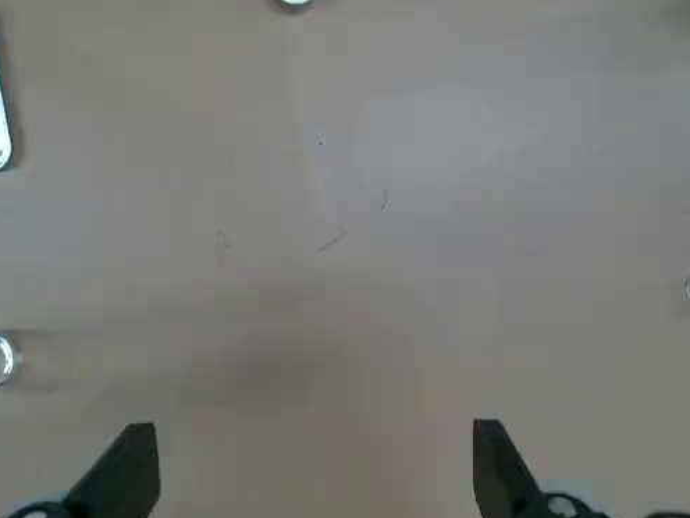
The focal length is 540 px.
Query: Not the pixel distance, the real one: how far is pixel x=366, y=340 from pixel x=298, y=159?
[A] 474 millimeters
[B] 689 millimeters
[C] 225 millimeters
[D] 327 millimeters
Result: C
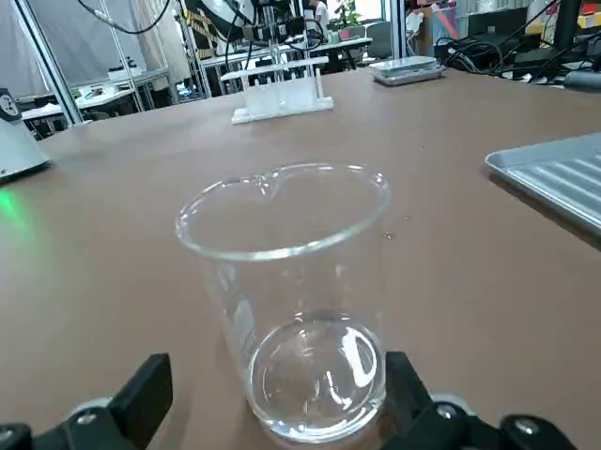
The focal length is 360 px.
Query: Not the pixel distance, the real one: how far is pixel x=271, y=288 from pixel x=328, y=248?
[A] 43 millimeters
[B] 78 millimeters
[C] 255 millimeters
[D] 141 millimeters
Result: A
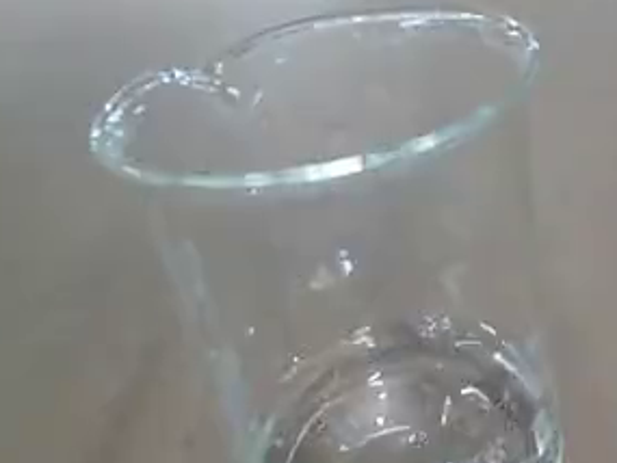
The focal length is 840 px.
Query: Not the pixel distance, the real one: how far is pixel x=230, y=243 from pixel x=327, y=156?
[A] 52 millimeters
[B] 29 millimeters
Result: B
